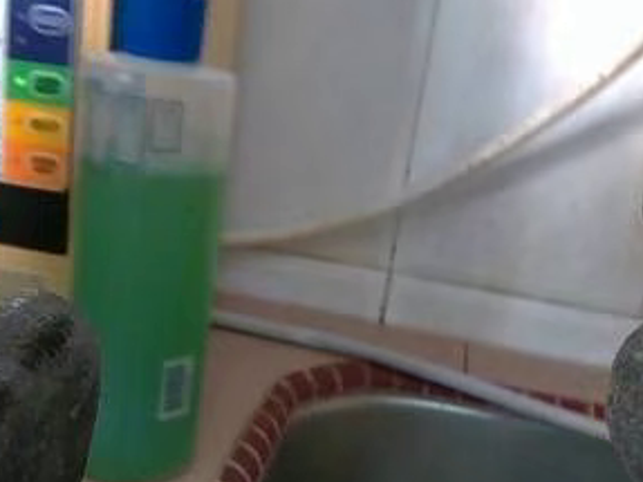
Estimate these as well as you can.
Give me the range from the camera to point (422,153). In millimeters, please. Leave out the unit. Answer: 571
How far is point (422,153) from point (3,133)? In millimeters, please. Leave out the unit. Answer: 260
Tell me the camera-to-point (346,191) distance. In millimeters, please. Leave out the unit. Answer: 584
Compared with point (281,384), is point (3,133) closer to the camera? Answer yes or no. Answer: yes
